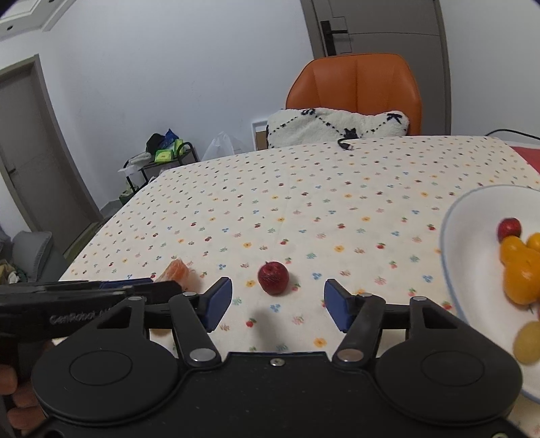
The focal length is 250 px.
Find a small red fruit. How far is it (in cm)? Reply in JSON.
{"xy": [273, 278], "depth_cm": 18.1}
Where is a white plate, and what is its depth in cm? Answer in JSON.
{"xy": [473, 290], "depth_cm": 13.1}
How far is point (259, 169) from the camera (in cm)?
39.1
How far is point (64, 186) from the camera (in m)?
1.840
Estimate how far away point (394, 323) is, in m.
0.080
